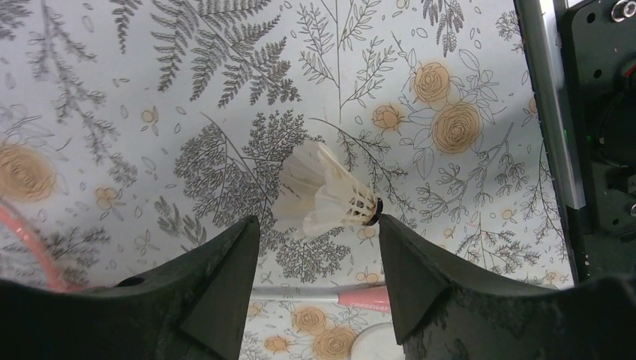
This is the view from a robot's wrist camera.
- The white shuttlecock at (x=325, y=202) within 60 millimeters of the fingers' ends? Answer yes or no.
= Yes.
